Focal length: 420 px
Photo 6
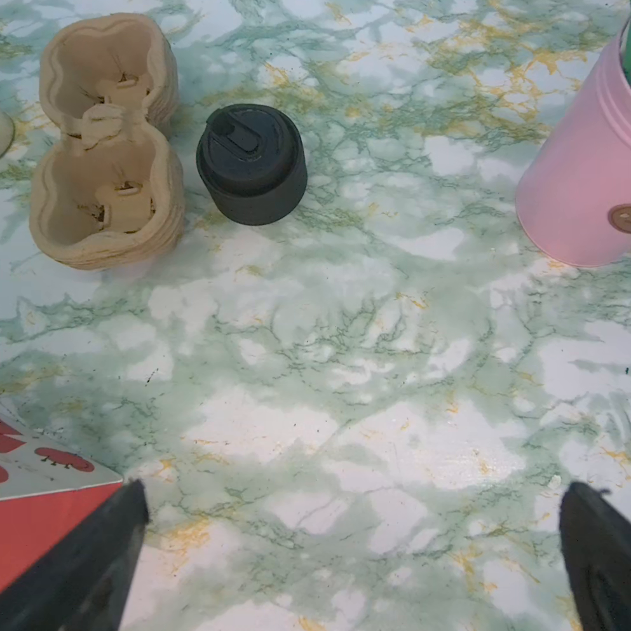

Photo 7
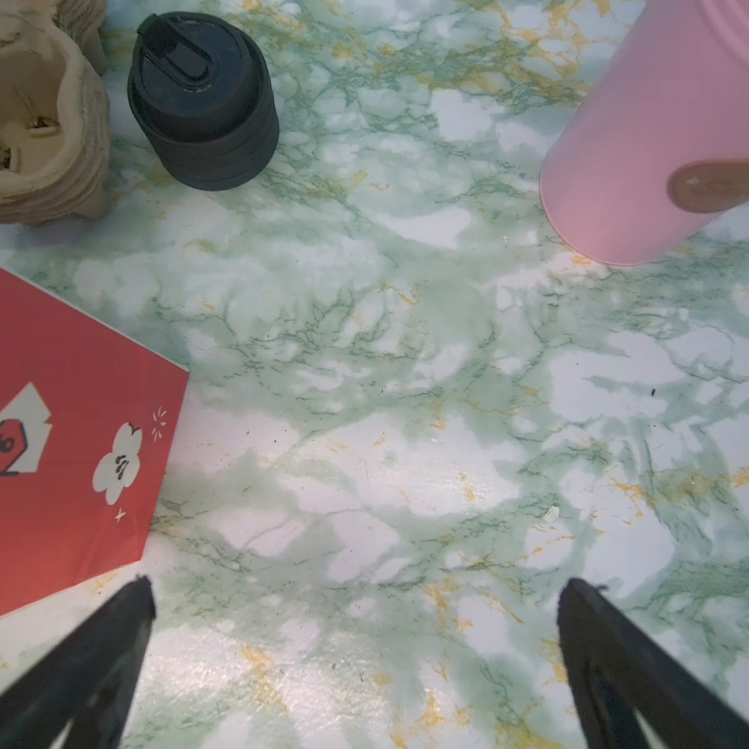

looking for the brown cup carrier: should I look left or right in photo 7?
right
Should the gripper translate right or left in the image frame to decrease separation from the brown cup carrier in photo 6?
left
